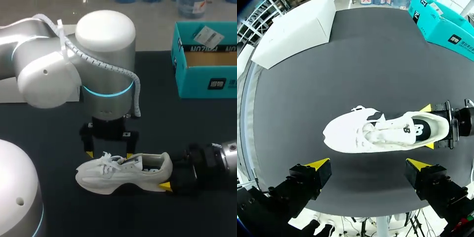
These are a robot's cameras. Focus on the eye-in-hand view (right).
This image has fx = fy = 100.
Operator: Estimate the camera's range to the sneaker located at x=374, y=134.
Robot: 196 millimeters.
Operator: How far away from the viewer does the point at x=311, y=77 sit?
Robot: 315 millimeters.
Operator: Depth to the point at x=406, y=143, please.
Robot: 171 millimeters.
